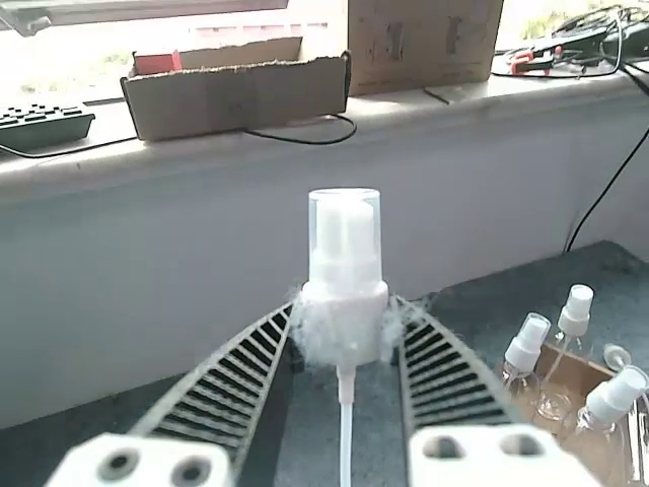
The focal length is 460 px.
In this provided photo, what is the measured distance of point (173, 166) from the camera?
0.398 m

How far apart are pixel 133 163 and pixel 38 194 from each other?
0.248 feet

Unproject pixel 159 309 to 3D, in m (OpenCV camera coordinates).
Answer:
(-0.174, 0.070, 0.484)

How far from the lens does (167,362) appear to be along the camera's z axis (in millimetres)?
515

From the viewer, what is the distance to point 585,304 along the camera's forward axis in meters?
0.392

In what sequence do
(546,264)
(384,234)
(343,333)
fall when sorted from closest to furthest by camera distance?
(343,333)
(384,234)
(546,264)

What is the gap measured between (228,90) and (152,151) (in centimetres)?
8.1

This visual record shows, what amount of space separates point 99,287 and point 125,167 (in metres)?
0.137

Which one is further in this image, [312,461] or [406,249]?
[406,249]

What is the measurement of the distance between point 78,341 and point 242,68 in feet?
1.032

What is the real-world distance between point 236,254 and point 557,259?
0.497 metres

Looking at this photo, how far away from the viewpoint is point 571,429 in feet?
1.443

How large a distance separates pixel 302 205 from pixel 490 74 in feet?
0.877

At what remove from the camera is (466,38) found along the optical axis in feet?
1.620

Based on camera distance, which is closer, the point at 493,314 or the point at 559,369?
the point at 559,369

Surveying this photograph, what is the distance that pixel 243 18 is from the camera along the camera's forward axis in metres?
0.771

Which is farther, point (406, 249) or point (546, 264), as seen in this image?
point (546, 264)

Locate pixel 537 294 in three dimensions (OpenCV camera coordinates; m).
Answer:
(0.292, 0.070, 0.628)

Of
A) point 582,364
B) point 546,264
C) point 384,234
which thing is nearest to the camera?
point 582,364

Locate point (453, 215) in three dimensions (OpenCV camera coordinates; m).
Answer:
(0.166, -0.035, 0.587)

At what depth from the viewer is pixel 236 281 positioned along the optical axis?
19.96 inches

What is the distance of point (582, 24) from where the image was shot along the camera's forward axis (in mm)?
612

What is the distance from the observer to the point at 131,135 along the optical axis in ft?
1.284
